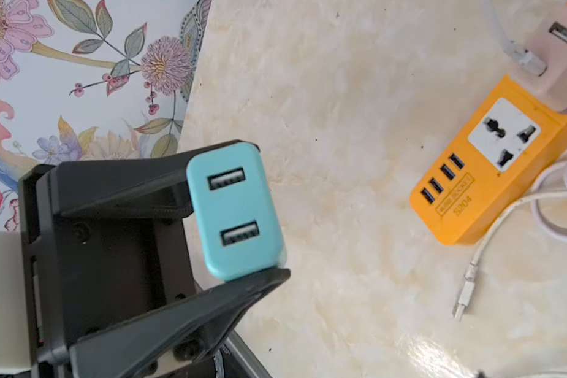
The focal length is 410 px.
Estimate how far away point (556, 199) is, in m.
0.264
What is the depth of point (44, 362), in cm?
15.0
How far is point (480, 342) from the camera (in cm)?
28.9
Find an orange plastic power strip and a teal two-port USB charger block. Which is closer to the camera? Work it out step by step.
Orange plastic power strip: pixel (512, 154), depth ≈ 25.8 cm
Teal two-port USB charger block: pixel (235, 212), depth ≈ 12.6 cm
Comparison: 12.6 < 25.8
Closer: teal two-port USB charger block
